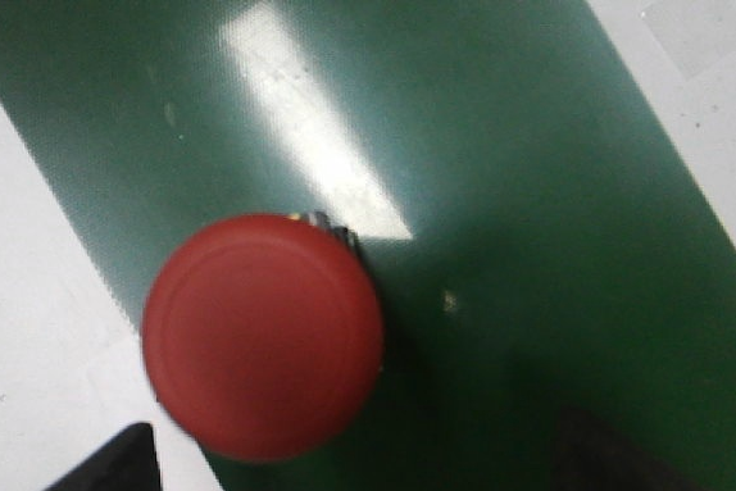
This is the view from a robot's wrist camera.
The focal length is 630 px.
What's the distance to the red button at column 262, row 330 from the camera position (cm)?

Approximately 9.3 cm

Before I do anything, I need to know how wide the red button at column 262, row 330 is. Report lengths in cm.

Approximately 3.6 cm

